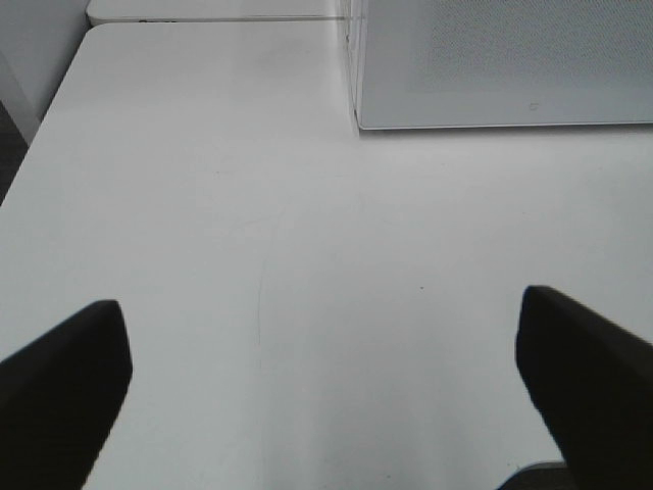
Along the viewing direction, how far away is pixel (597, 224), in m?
0.460 m.

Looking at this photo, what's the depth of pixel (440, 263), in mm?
433 mm.

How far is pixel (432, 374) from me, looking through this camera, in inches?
14.6 in.

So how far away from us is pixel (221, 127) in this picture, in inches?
21.7 in.

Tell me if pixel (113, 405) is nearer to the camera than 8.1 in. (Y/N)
Y.

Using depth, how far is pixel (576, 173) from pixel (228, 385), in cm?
38.5 cm.

